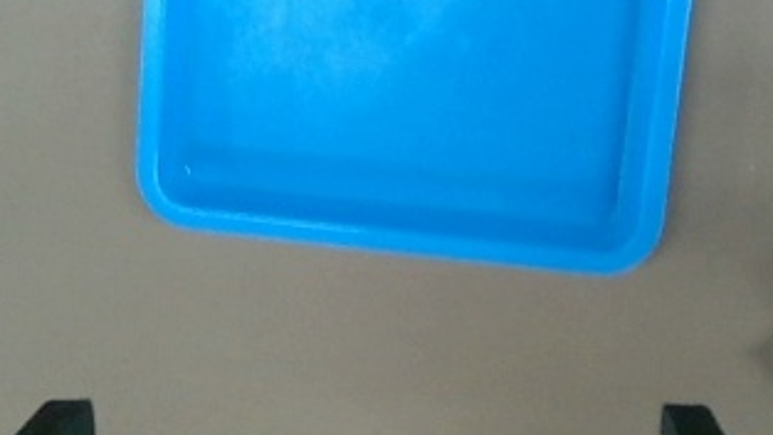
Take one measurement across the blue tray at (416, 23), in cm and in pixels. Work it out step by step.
True size ≈ 33.3 cm
Edges: (144, 10), (683, 62)
Size in pixels = √((683 - 144)² + (62 - 10)²) = 542 px
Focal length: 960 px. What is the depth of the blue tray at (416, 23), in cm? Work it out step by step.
Depth = focal length × true size / size in pixels = 960 × 33.3 / 542 = 59.0 cm
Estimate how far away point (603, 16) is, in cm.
60.4
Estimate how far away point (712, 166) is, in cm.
61.4
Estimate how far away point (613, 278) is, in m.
0.627
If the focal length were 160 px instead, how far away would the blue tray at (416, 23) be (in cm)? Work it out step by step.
Depth = focal length × true size / size in pixels = 160 × 33.3 / 542 = 9.8 cm
